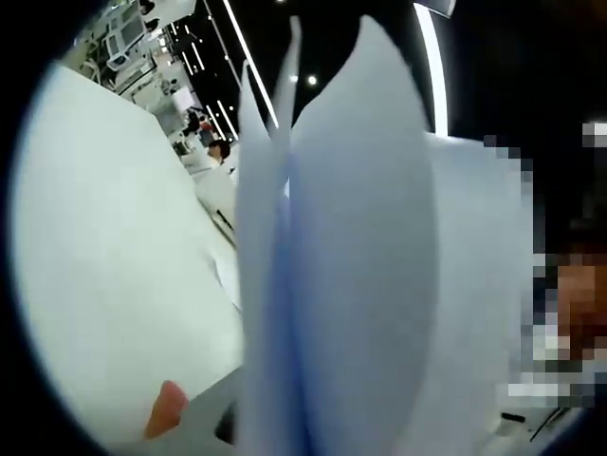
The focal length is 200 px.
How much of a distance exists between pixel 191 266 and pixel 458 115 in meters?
2.38

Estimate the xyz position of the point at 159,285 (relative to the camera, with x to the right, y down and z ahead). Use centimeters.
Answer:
(-12.7, 4.5, 11.9)

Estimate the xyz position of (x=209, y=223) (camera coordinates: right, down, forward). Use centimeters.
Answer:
(-33.8, -1.9, 55.5)

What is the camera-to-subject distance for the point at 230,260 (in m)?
0.50

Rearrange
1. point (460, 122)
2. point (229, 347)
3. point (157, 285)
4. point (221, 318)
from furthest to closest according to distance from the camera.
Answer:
point (460, 122)
point (221, 318)
point (229, 347)
point (157, 285)

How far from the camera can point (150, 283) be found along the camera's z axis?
0.351ft

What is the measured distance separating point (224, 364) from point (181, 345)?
4.5 cm

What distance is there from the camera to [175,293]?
5.40 inches

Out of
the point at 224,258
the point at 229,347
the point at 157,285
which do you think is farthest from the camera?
the point at 224,258

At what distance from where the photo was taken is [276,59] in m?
2.42

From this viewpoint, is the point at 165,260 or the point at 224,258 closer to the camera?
the point at 165,260

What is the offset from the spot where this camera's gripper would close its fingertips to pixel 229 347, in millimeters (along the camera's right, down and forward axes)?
(-82, 61, 28)

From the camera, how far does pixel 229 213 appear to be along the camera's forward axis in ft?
2.47

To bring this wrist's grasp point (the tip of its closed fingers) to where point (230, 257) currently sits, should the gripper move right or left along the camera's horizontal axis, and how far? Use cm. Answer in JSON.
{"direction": "left", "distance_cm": 24.6}

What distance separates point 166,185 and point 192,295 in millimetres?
285

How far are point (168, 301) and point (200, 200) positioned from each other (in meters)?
0.65

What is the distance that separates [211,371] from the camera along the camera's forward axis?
3.92 inches

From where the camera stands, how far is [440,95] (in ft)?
3.70

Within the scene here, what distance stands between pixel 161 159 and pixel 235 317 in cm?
46.3

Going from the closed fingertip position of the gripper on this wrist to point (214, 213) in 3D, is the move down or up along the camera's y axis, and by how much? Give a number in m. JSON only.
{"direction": "up", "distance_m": 0.115}

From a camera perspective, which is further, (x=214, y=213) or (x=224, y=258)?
(x=214, y=213)

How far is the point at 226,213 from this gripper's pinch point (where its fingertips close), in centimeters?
73.3

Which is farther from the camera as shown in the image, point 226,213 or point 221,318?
point 226,213

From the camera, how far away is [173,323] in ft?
0.34

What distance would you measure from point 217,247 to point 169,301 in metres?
0.37

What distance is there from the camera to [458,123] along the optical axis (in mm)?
1507

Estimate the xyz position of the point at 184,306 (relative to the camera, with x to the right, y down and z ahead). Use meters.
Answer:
(-0.116, 0.066, 0.136)
